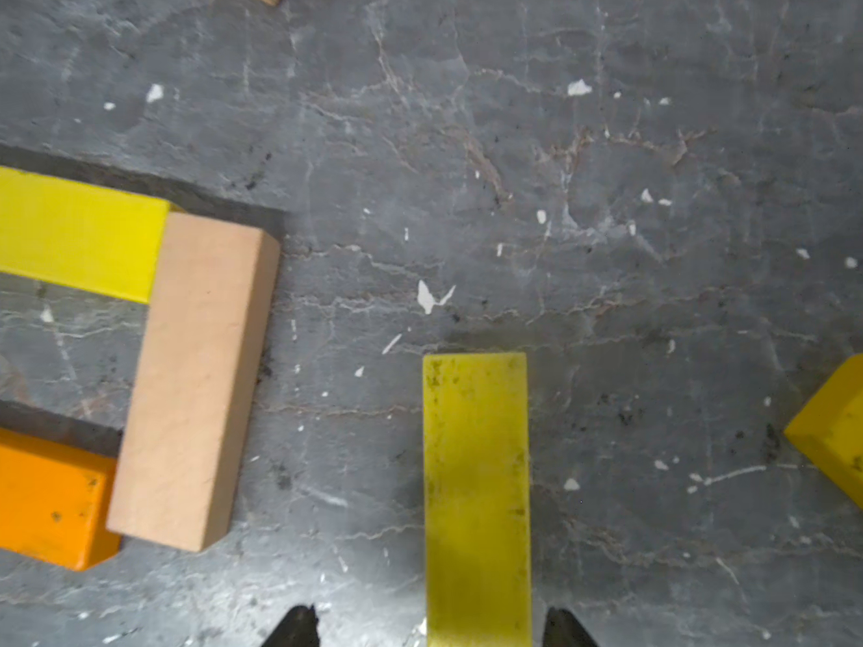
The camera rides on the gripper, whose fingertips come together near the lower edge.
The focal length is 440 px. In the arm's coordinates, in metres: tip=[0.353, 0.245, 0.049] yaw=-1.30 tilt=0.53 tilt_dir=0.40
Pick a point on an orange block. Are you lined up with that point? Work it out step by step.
Orange block: at (14, 490)
Going straight down, the gripper lands at: (445, 582)
Error right in the picture ≈ -0.129 m
Error up in the picture ≈ 0.020 m
Picture right, in the arm's axes = (cos(yaw), sin(yaw)) = (cos(-1.30), sin(-1.30)) = (0.267, -0.964)
Picture up, in the arm's axes = (-sin(yaw), cos(yaw)) = (0.964, 0.267)
Move = error right · picture right + error up · picture up = -0.129 · (0.267, -0.964) + 0.020 · (0.964, 0.267) = (-0.015, 0.130) m
New position = tip + move = (0.353, 0.245) + (-0.015, 0.130) = (0.338, 0.375) m
Length of the move = √((-0.015)² + 0.130²) = 0.131 m
Lined up (within 0.02 m)? 0.131 ≥ 0.02, so no
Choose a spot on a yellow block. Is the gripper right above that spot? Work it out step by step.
Yellow block: at (478, 561)
Going straight down, the gripper lands at: (445, 582)
Error right in the picture ≈ 0.009 m
Error up in the picture ≈ 0.006 m
Picture right, in the arm's axes = (cos(yaw), sin(yaw)) = (cos(-1.30), sin(-1.30)) = (0.267, -0.964)
Picture up, in the arm's axes = (-sin(yaw), cos(yaw)) = (0.964, 0.267)
Move = error right · picture right + error up · picture up = 0.009 · (0.267, -0.964) + 0.006 · (0.964, 0.267) = (0.008, -0.007) m
New position = tip + move = (0.353, 0.245) + (0.008, -0.007) = (0.361, 0.238) m
Length of the move = √(0.008² + (-0.007)²) = 0.011 m
Lined up (within 0.02 m)? 0.011 < 0.02, so yes
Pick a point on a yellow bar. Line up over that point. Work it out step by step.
Yellow bar: at (45, 228)
Going straight down, the gripper lands at: (445, 582)
Error right in the picture ≈ -0.121 m
Error up in the picture ≈ 0.094 m
Picture right, in the arm's axes = (cos(yaw), sin(yaw)) = (cos(-1.30), sin(-1.30)) = (0.267, -0.964)
Picture up, in the arm's axes = (-sin(yaw), cos(yaw)) = (0.964, 0.267)
Move = error right · picture right + error up · picture up = -0.121 · (0.267, -0.964) + 0.094 · (0.964, 0.267) = (0.058, 0.142) m
New position = tip + move = (0.353, 0.245) + (0.058, 0.142) = (0.411, 0.387) m
Length of the move = √(0.058² + 0.142²) = 0.153 m
Already lined up (within 0.02 m)? 0.153 ≥ 0.02, so no
